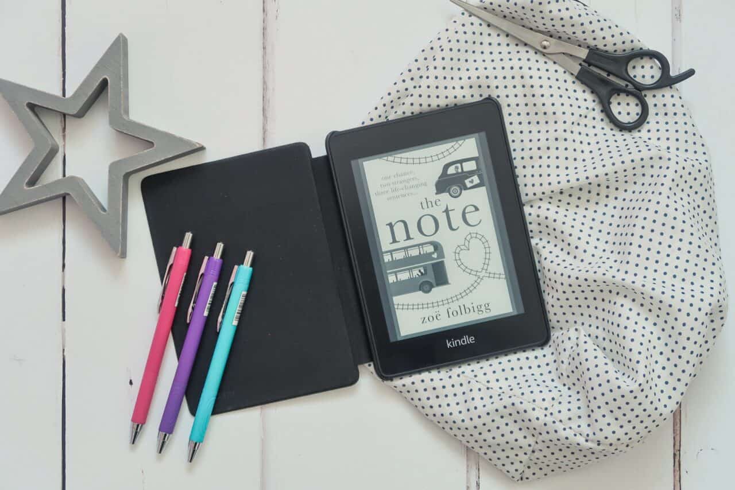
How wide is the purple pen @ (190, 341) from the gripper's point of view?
It's about 9mm across.
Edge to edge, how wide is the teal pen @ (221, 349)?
About 9mm, judging by the image.
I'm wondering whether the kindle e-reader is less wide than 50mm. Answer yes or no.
no
